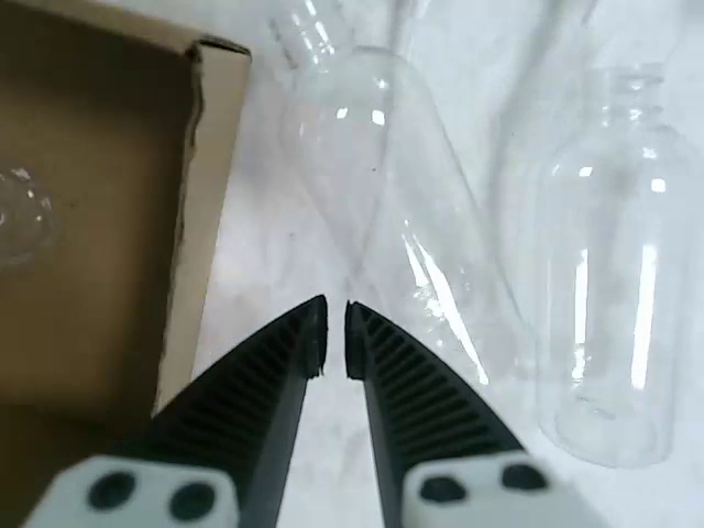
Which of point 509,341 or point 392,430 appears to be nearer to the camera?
point 392,430

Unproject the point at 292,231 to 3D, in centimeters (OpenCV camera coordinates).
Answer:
(-2.5, -1.2, 17.8)

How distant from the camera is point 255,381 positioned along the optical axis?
0.104 metres

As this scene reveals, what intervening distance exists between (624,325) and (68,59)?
21.4 cm

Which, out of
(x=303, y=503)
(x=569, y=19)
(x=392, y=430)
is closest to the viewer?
(x=392, y=430)

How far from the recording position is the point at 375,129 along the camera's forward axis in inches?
6.55

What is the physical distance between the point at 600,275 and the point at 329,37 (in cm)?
12.5

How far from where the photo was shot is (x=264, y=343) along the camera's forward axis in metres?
0.116

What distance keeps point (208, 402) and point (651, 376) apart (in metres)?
0.172

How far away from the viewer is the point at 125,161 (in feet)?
0.560

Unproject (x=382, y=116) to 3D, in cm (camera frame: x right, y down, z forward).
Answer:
(0.7, -4.9, 16.5)

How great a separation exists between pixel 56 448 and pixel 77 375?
0.088ft

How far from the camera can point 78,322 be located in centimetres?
18.6

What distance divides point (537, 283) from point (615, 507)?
0.110 m

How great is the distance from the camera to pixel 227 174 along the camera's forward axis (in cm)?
16.9

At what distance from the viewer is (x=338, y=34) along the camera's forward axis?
159 mm

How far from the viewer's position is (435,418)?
9.5cm

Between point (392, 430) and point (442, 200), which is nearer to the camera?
point (392, 430)

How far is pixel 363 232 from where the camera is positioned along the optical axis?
0.583ft

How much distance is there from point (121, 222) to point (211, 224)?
3.7cm

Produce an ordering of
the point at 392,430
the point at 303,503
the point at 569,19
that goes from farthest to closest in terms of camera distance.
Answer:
the point at 303,503 → the point at 569,19 → the point at 392,430

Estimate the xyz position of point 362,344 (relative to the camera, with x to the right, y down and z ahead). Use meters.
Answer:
(0.000, 0.020, 0.124)

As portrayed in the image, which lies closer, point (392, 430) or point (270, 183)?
point (392, 430)
